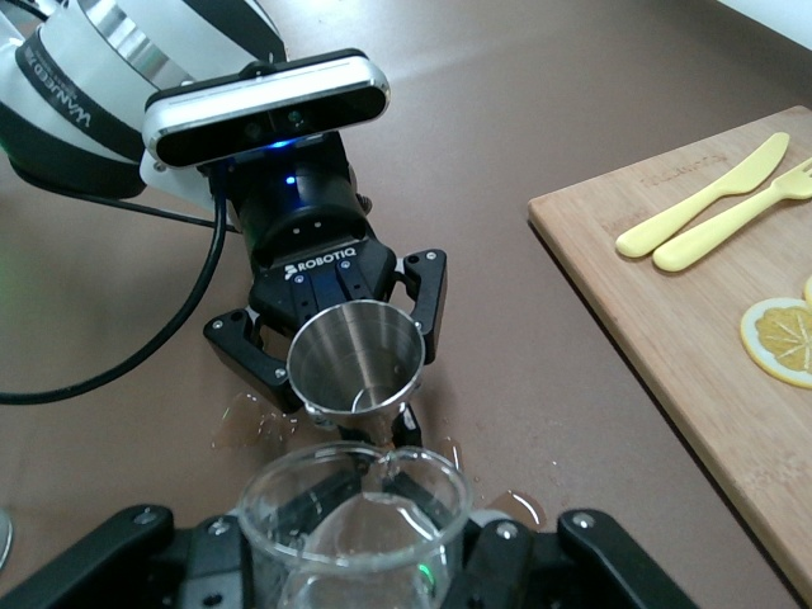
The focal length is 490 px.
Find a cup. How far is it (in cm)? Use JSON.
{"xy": [353, 525], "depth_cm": 12.9}
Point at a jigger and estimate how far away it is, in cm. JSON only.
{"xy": [357, 358], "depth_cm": 20.3}
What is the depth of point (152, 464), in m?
0.329
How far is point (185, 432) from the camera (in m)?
0.341
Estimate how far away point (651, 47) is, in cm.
52.0
